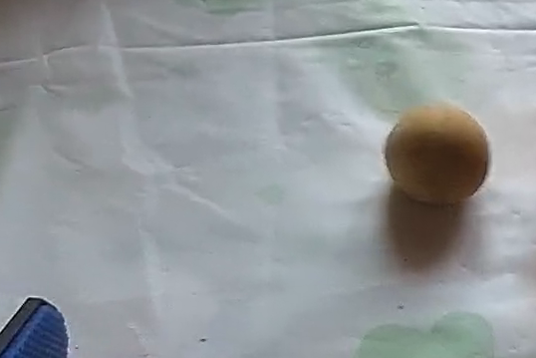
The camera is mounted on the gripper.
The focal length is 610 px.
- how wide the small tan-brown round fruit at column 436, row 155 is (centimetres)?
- Around 2.9 cm.
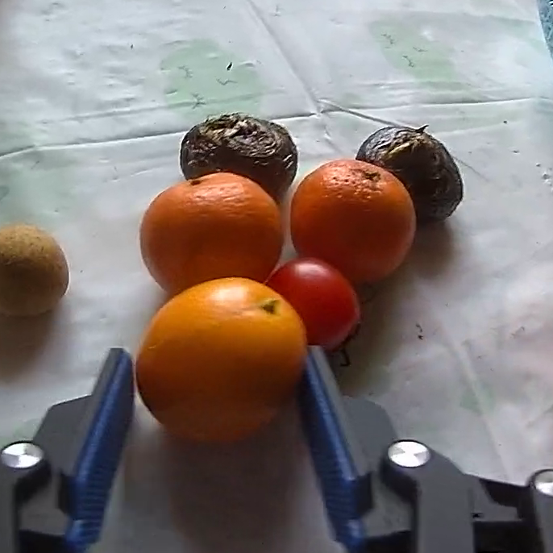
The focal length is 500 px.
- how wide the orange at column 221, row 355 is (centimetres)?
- Around 4.0 cm.
